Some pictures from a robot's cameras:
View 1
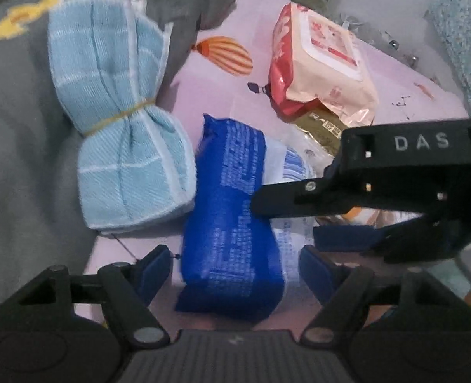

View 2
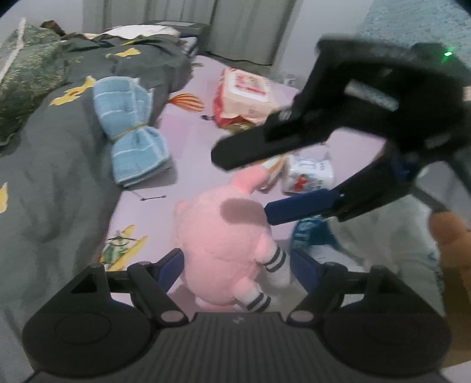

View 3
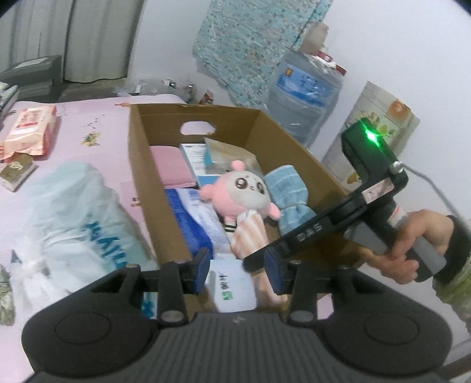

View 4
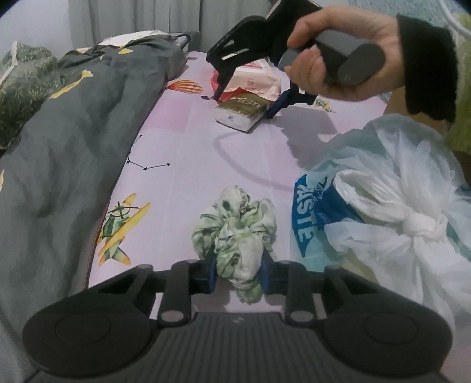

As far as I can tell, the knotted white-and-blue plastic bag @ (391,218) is 12.2 cm from the camera.
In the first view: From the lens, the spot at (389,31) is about 152.2 cm away.
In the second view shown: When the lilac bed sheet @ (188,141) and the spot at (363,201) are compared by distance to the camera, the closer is the spot at (363,201).
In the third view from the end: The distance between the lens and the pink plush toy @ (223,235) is 15.0 cm.
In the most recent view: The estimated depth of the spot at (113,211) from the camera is 17.2 cm.
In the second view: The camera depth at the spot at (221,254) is 15.1 cm.
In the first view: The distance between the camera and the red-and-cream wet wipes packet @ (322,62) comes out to 25.1 cm.
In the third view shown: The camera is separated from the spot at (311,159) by 38.1 cm.
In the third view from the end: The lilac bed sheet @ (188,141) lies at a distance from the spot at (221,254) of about 20.2 cm.
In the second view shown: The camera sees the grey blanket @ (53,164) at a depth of 15.9 cm.
